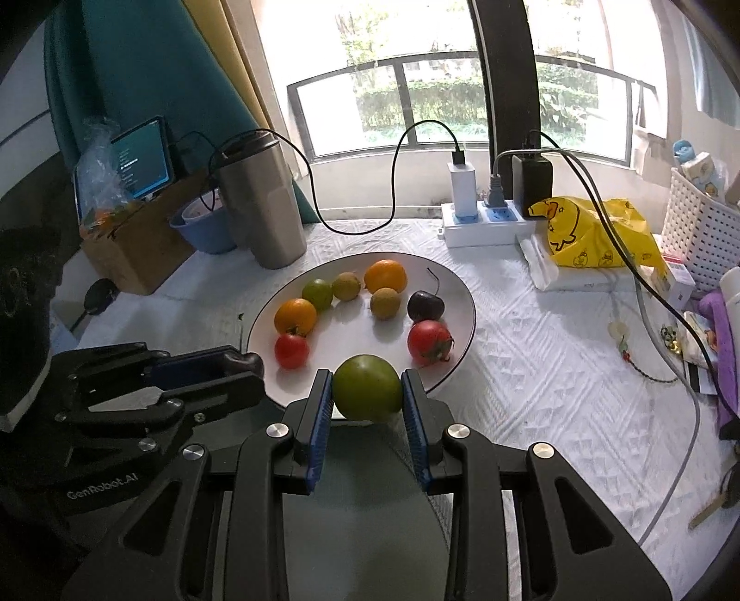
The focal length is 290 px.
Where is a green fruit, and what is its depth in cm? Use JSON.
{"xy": [366, 384], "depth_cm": 10.7}
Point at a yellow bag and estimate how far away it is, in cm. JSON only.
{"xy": [576, 236], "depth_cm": 19.3}
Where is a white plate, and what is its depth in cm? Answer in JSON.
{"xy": [348, 330], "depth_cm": 23.7}
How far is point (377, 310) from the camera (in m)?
0.231
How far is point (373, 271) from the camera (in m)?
0.247
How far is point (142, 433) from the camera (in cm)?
7.5
